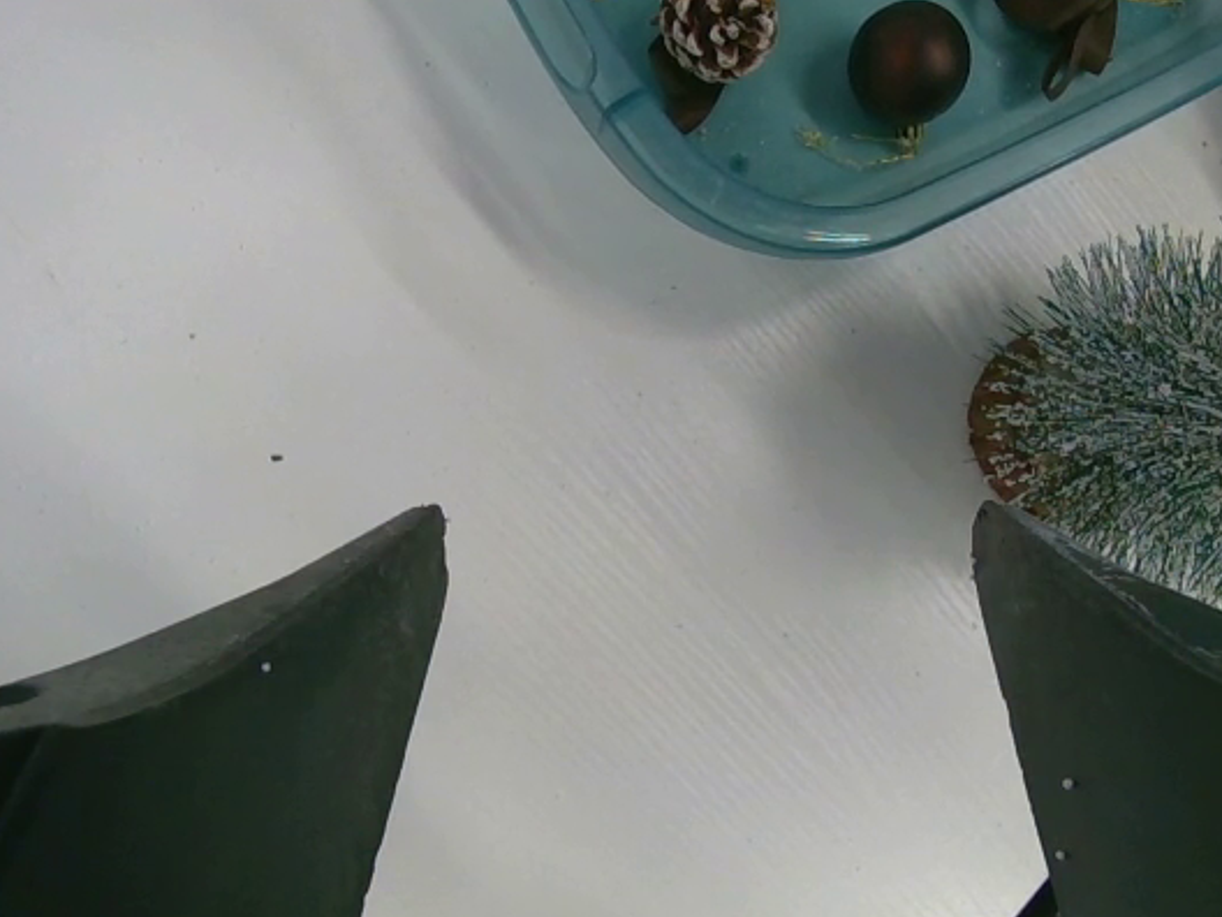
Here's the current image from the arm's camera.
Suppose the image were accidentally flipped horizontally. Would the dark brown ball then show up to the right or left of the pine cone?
Left
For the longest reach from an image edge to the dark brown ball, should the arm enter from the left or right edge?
Left
